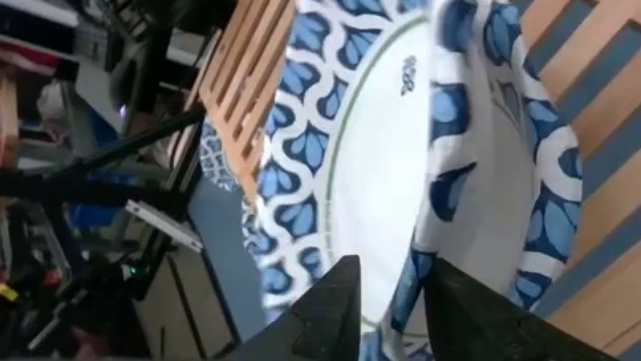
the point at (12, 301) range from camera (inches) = 34.8
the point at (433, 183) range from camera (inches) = 3.5
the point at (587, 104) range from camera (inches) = 7.0
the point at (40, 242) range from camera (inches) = 40.3
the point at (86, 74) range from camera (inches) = 59.4
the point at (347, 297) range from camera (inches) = 3.1
